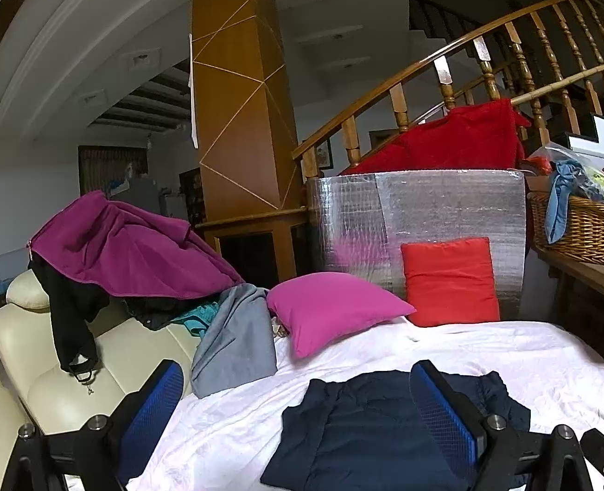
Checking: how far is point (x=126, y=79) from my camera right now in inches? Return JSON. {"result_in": 92.0}
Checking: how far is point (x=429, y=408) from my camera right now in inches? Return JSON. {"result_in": 3.3}
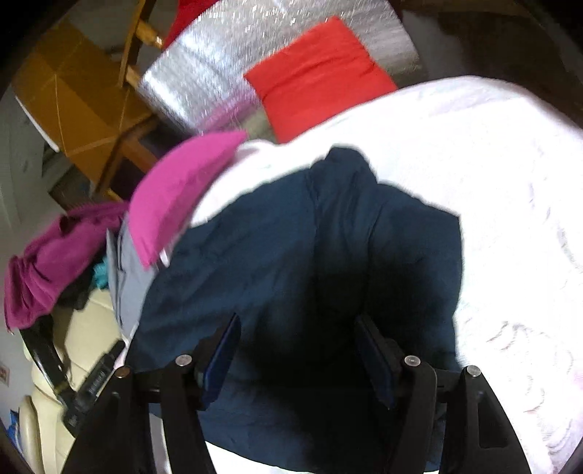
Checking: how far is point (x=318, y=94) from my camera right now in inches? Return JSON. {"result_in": 19.7}
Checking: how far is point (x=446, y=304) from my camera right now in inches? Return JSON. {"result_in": 4.3}
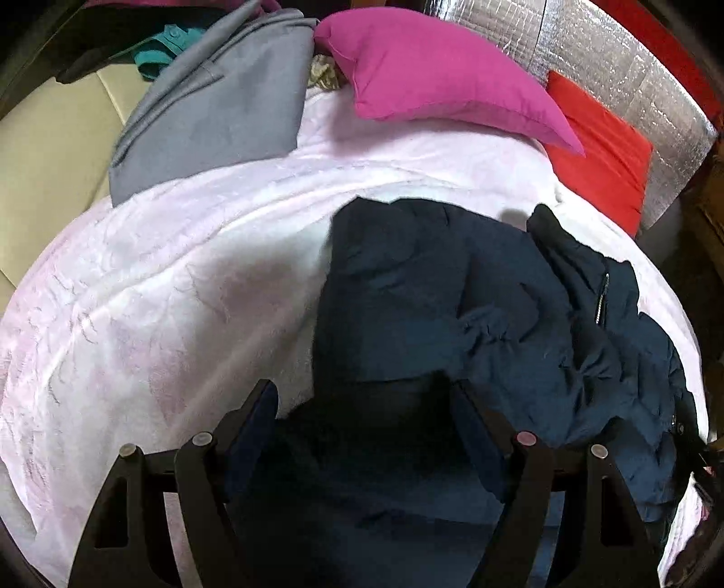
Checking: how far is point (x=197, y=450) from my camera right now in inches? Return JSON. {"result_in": 2.5}
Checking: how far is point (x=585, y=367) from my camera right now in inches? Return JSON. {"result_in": 4.9}
